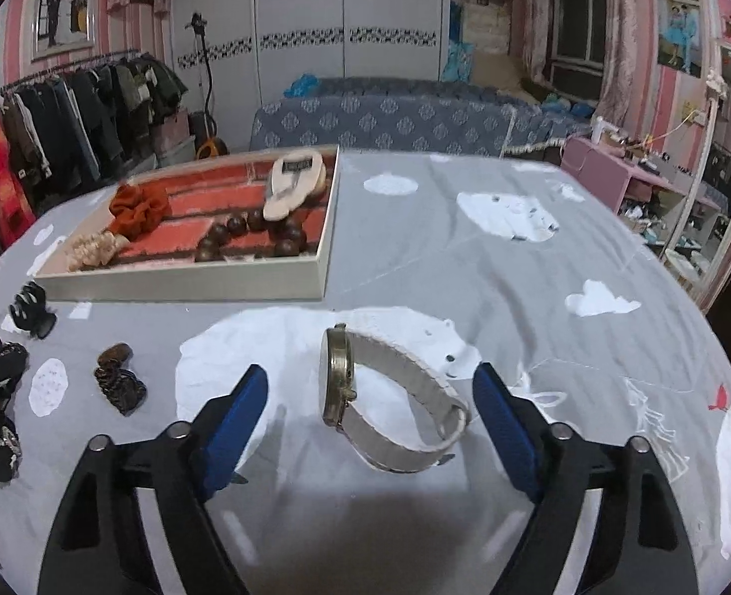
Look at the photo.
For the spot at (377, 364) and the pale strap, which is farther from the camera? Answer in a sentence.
The spot at (377, 364) is farther.
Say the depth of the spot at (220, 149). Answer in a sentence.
The depth is 261.3 cm.
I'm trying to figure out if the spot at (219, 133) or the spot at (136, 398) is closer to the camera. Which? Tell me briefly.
Going with the spot at (136, 398).
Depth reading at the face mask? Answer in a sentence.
No face mask in view, so I can't say.
